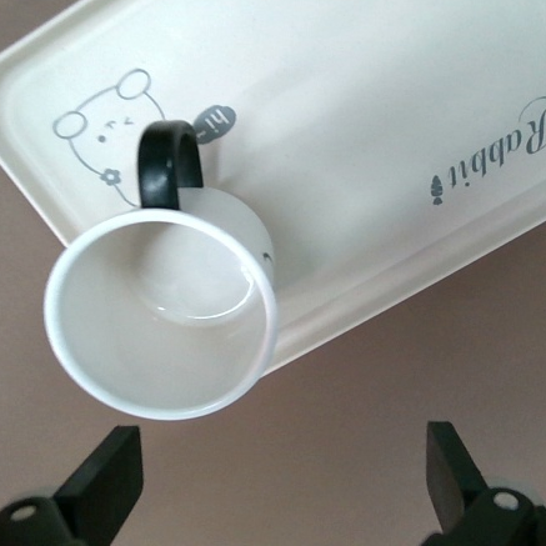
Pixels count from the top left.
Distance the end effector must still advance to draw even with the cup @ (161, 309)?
5.0 inches
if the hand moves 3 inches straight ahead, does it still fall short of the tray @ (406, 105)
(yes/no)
yes
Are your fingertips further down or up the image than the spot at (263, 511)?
up
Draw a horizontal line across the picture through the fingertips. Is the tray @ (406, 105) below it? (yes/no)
no
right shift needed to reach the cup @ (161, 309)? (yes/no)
no
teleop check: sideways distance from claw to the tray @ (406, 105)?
right by 2.3 inches
